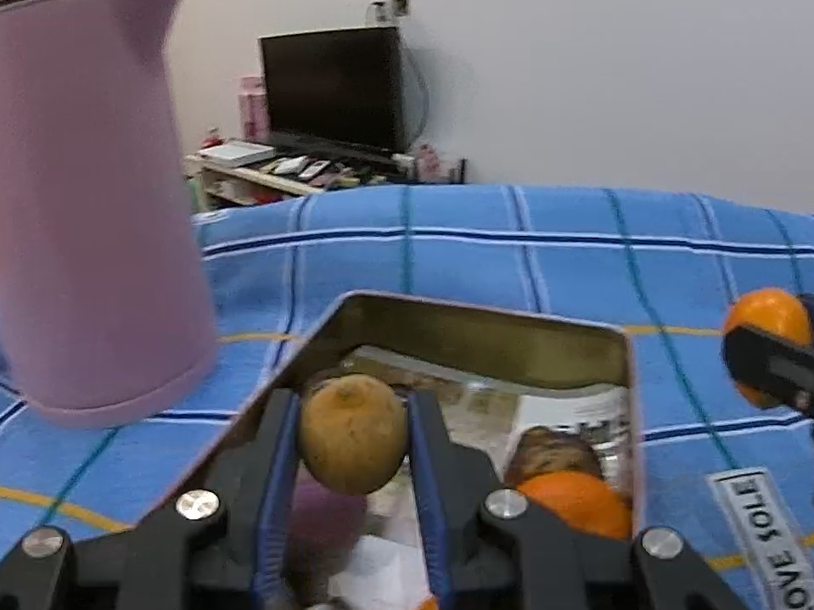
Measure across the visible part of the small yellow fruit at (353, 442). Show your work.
Physical size: about 2.7 cm
Opposite edges: (353, 375), (353, 495)
Size in pixels = 495 - 375 = 120 px
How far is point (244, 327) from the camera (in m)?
0.330
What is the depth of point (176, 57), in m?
2.971
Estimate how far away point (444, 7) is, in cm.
152.5
